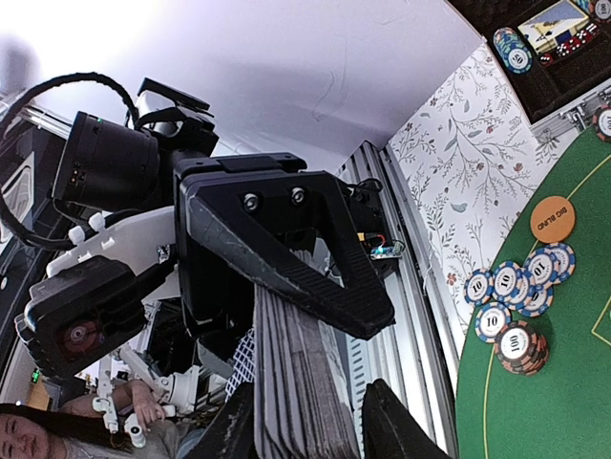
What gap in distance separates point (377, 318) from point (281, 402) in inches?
1.51

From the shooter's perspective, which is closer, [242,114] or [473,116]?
[473,116]

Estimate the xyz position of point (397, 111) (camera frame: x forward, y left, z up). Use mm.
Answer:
(589, -175, 225)

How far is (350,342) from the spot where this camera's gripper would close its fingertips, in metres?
0.367

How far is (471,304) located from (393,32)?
17.90 inches

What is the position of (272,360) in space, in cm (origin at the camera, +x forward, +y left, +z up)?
(8.5, 1.0, -3.7)

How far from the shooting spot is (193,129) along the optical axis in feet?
0.795

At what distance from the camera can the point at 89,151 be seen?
0.148 meters

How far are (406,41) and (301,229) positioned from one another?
51.2 cm

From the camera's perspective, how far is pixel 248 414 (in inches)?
2.95

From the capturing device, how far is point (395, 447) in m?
0.061

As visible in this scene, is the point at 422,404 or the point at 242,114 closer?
the point at 422,404

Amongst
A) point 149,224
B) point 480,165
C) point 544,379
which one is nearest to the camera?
point 149,224

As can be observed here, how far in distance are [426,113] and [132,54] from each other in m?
0.546

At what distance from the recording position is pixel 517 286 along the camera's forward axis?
0.252 m

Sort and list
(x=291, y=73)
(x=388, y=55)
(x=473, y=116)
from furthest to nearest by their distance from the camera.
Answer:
(x=291, y=73), (x=388, y=55), (x=473, y=116)

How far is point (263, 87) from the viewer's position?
56.8 centimetres

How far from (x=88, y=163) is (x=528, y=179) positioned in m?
0.387

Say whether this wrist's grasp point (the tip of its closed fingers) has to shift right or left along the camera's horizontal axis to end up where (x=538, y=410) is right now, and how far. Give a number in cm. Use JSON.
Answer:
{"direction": "right", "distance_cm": 19.0}

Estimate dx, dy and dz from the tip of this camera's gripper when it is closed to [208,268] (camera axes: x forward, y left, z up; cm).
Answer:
(4.2, 4.4, 3.5)

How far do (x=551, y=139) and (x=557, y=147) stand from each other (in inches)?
0.51

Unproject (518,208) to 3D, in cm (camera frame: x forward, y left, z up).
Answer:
(29.4, -22.3, 2.0)

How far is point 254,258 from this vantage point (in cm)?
10.2

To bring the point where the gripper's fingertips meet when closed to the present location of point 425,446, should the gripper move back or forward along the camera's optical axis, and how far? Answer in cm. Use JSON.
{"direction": "back", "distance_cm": 3.7}

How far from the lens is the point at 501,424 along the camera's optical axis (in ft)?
0.702

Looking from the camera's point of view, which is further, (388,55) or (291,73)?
(291,73)

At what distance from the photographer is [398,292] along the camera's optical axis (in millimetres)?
403
